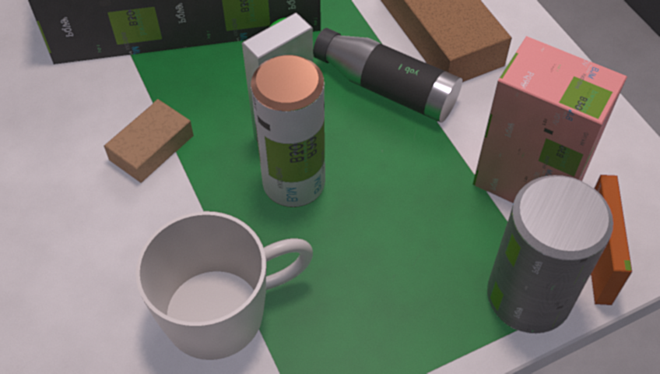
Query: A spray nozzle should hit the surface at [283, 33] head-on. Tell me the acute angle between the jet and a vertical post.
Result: roughly 0 degrees
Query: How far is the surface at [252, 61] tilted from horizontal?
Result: roughly 90 degrees
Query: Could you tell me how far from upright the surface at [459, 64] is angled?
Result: roughly 0 degrees
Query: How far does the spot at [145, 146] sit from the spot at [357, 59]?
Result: roughly 200 mm
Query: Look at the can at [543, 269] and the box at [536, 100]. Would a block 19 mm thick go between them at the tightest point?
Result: yes
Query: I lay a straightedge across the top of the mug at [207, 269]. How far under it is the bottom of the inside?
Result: roughly 73 mm
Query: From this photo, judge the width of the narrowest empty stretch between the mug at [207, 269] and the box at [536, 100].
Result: roughly 161 mm
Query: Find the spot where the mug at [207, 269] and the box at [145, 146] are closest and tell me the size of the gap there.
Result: roughly 100 mm
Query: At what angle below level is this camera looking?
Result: roughly 56 degrees
